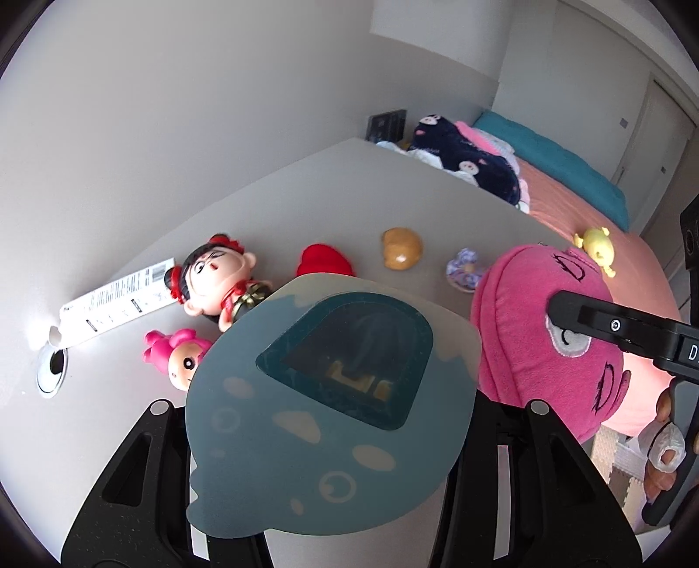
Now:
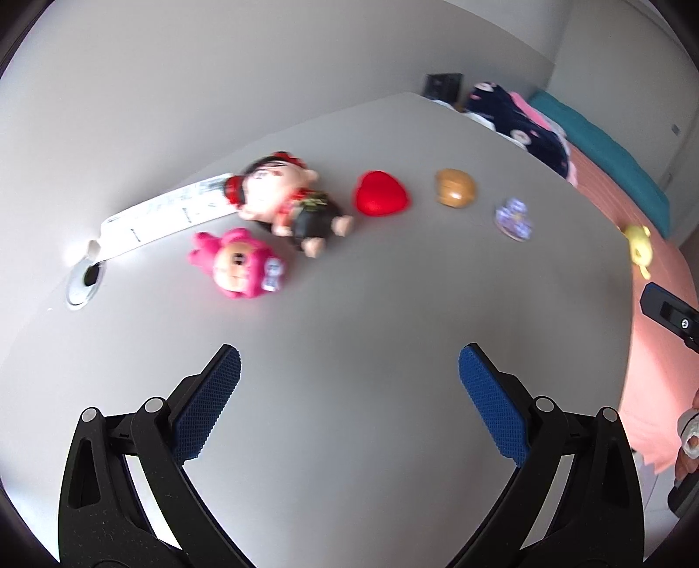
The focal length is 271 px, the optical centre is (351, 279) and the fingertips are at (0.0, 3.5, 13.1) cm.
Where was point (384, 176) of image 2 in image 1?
[327, 249]
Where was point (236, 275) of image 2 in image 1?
[188, 378]
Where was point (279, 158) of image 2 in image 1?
[219, 244]
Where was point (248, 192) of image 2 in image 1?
[190, 287]
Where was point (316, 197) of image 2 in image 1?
[254, 291]
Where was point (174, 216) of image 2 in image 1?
[125, 307]
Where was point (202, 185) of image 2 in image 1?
[147, 274]
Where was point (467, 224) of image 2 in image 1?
[416, 286]
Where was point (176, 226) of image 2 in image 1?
[128, 316]
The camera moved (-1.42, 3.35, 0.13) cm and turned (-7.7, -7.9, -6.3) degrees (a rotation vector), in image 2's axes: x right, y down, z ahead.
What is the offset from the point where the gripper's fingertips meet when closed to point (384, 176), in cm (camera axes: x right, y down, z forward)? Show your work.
In image 1: (327, 249)
Lens distortion: too large to triangulate
Depth ≈ 21.9 cm
Right of the camera ≈ 2.8 cm
Down from the camera ≈ -8.8 cm
Offset = (right, down, depth) - fingertips = (2.8, -8.8, 21.9) - (0.0, 3.5, 13.1) = (2.8, -12.3, 8.8) cm
Between the fingers? no
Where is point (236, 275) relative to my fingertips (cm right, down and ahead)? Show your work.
In image 1: (188, 378)
Lens distortion: too large to triangulate
Depth ≈ 15.0 cm
Right of the camera ≈ -6.8 cm
Down from the camera ≈ -0.2 cm
Offset = (right, down, depth) - fingertips = (-6.8, -0.2, 15.0) - (0.0, 3.5, 13.1) = (-6.8, -3.7, 1.9) cm
Between the fingers? no
